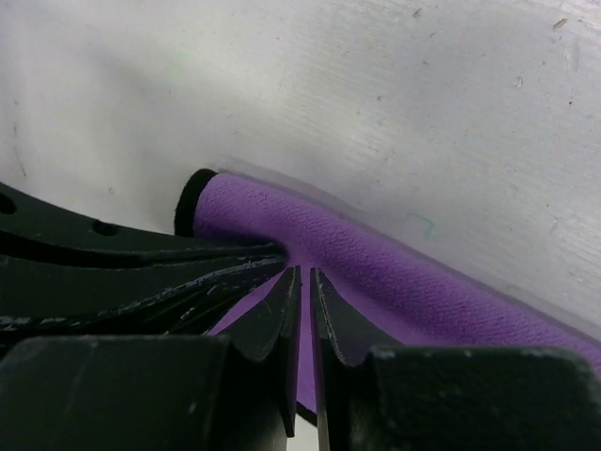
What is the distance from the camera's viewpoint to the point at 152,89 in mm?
193

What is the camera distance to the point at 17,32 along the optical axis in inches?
8.69

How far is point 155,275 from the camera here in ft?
0.45

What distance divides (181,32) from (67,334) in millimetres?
140

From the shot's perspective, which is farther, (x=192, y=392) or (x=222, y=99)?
(x=222, y=99)

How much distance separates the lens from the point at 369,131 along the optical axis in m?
0.15

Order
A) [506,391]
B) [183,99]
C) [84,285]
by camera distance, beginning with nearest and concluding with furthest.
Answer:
[506,391], [84,285], [183,99]

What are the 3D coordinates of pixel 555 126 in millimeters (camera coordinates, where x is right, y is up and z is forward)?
(84, 36, 124)

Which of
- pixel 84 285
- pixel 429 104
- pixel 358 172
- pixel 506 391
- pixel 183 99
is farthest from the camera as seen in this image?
pixel 183 99

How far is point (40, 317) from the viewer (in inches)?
3.94

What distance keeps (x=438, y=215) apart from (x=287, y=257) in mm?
72

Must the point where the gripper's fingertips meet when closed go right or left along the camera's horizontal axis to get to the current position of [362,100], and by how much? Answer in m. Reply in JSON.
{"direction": "right", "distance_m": 0.023}

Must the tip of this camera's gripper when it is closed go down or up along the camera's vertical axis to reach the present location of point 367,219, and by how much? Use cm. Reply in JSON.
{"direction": "up", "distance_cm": 2.3}

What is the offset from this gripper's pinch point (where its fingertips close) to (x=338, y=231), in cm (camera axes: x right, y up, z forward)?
(1.5, 1.8, 1.7)

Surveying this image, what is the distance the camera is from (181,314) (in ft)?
0.49

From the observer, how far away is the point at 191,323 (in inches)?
6.25

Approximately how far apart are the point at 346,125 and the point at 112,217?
0.18 m

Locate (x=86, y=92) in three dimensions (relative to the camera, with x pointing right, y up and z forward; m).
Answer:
(-0.130, 0.082, 0.215)

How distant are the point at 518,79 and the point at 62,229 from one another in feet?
0.53

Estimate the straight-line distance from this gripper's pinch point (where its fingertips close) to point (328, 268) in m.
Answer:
0.03

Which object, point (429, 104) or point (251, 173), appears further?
point (251, 173)

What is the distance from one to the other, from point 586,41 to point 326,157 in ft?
0.32

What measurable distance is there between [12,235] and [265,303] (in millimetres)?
78

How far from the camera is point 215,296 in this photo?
0.16 metres

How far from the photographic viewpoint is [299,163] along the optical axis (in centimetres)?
17.3

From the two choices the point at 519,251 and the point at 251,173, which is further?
the point at 251,173

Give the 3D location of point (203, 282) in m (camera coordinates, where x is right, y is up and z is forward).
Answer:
(-0.042, -0.020, 0.149)
